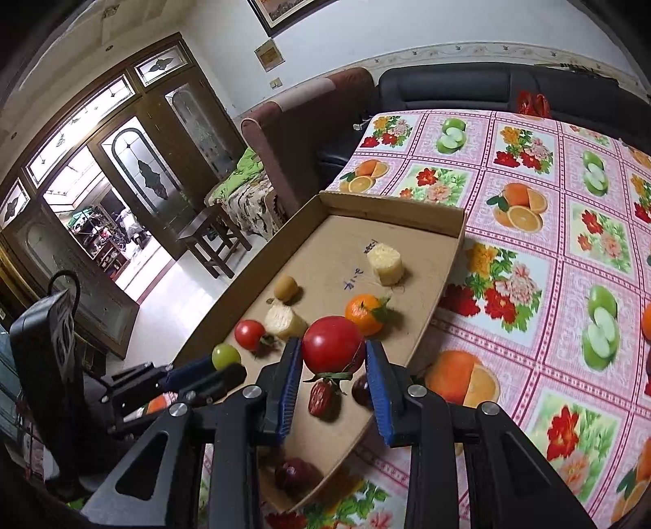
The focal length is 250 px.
Prompt: distance camera the surface at (159, 228)
Response: 2.394 meters

Prompt: Which would the camera see as farther away: the surface at (302, 195) or the surface at (221, 171)?
Response: the surface at (221, 171)

Prompt: Is a red tomato in the frame?
Response: yes

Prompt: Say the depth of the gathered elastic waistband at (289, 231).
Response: I can't see the gathered elastic waistband here.

